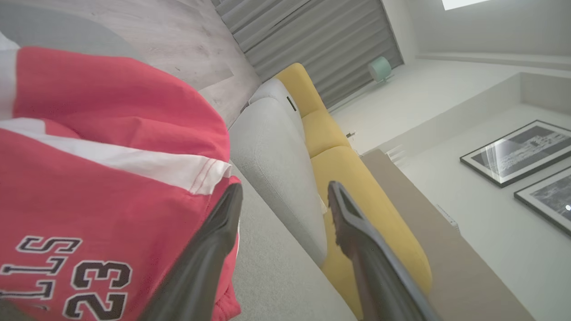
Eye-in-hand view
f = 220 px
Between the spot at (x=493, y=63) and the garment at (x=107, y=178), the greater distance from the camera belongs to the spot at (x=493, y=63).
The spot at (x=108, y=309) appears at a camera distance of 0.12 m.
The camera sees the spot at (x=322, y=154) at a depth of 1.77 m.
